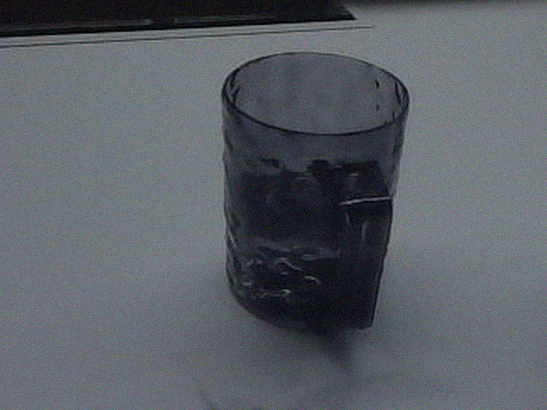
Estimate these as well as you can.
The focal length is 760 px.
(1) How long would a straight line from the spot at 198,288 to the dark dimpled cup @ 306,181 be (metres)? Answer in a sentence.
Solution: A straight line from the spot at 198,288 to the dark dimpled cup @ 306,181 would be 0.091 m long.
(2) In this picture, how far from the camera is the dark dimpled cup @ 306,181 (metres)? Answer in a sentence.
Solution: The dark dimpled cup @ 306,181 appears at a camera distance of 0.288 m.
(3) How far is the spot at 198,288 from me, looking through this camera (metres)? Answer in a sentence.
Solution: The distance between the lens and the spot at 198,288 is 0.352 m.
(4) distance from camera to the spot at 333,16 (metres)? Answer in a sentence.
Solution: The camera is separated from the spot at 333,16 by 0.639 m.
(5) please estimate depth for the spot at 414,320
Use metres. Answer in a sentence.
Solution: Looking through the camera, the spot at 414,320 is about 0.336 m away.
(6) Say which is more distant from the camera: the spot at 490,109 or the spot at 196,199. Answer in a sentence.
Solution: Comparing the spot at 490,109 with the spot at 196,199, the object at greater depth is the spot at 490,109.
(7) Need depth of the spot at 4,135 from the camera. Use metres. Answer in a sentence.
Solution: The spot at 4,135 is at a depth of 0.459 m.
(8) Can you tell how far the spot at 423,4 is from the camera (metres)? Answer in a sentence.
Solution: The distance between the camera and the spot at 423,4 comes out to 0.680 m.
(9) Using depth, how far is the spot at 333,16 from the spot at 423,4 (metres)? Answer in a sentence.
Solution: The straight-line distance between the spot at 333,16 and the spot at 423,4 is 0.099 m.
